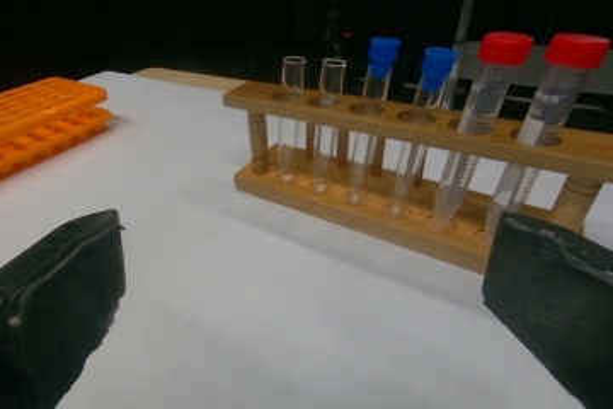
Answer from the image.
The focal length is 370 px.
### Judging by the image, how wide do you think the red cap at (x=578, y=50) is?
1.4 centimetres

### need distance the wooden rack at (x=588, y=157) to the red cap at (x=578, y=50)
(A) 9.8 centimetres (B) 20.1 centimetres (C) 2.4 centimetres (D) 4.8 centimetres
D

